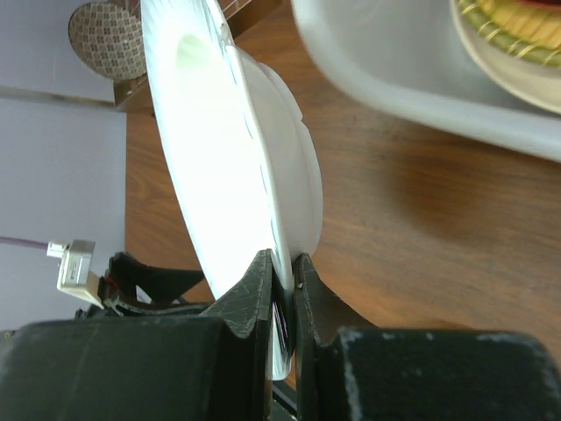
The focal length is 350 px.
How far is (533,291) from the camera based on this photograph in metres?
0.26

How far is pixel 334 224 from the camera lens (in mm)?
378

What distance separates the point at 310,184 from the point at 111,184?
71.6 centimetres

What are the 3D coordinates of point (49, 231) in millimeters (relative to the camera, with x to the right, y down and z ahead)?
(-479, 30, 687)

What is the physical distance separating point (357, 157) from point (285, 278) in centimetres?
25.7

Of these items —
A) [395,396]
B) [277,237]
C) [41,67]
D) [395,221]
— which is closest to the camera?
[395,396]

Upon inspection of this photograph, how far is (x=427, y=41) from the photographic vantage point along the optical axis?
0.848 feet

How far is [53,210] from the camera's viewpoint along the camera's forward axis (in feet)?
2.23

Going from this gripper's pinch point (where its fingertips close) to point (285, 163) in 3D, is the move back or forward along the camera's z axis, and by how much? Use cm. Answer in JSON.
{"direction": "back", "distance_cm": 2.3}

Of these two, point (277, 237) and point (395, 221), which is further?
point (395, 221)

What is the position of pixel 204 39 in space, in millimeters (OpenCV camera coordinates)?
(-40, -85, 165)

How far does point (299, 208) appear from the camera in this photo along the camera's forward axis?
13.4 cm

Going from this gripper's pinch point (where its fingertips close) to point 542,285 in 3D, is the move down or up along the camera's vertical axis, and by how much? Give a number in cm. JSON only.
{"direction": "down", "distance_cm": 3.4}

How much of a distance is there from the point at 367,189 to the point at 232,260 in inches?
7.03

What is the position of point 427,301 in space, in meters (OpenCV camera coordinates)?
(0.129, 0.078, 0.316)

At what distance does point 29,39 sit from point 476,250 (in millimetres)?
738

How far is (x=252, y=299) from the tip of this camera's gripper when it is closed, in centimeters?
5.9

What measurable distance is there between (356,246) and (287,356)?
0.831 feet

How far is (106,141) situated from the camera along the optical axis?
0.71 metres

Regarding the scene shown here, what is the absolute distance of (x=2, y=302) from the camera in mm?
668

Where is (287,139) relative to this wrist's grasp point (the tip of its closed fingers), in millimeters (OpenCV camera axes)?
(1, -46, -20)

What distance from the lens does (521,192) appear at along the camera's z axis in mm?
257

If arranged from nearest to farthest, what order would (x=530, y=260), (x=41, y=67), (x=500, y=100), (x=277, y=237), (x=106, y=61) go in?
(x=277, y=237), (x=500, y=100), (x=530, y=260), (x=106, y=61), (x=41, y=67)

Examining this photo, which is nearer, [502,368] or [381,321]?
[502,368]

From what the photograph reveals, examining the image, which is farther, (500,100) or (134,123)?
(134,123)

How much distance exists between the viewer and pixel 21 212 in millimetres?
643

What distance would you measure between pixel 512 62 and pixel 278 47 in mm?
275
